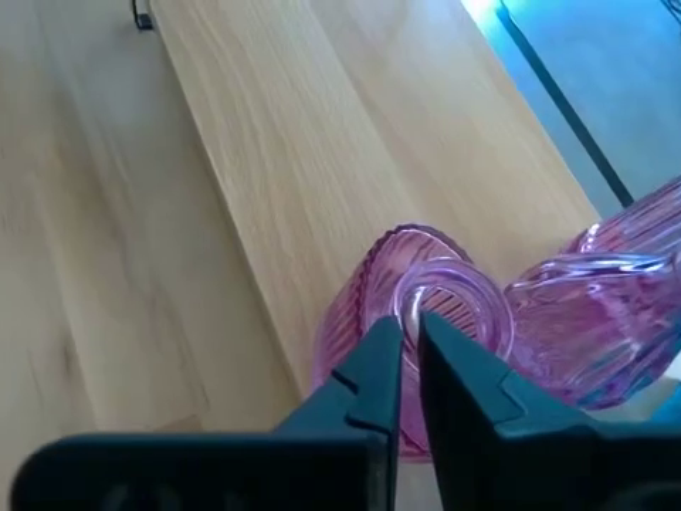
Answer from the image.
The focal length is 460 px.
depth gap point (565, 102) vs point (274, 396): 148.8 centimeters
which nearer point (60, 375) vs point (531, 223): point (60, 375)
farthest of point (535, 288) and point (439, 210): point (439, 210)
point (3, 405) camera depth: 18.8 centimeters
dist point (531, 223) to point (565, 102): 174.4 centimeters
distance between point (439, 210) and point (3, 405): 20.1 centimeters
